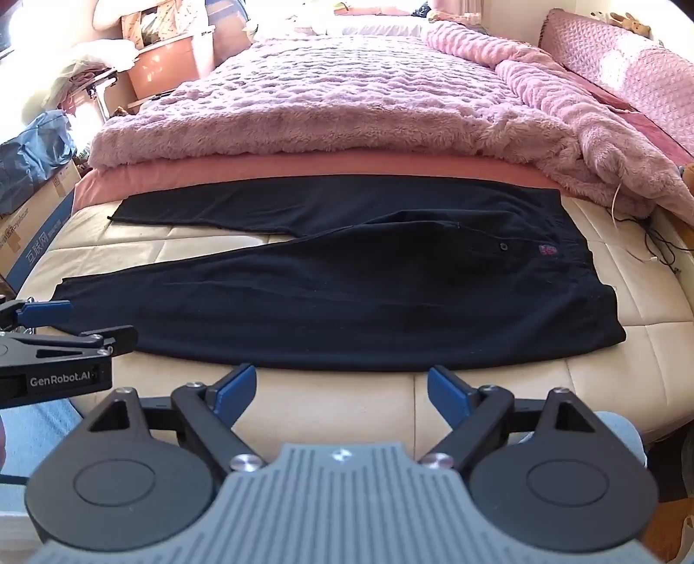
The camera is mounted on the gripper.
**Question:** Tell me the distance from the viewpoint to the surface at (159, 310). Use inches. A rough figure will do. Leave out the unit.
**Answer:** 16

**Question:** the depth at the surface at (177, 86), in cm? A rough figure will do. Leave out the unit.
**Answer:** 165

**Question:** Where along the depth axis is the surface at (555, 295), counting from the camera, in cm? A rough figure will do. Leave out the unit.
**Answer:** 39

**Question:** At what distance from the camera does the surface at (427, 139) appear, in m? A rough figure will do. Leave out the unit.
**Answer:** 0.61

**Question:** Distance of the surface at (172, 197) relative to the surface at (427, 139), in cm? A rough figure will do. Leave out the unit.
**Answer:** 56

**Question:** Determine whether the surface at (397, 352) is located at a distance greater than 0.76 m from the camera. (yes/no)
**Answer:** No

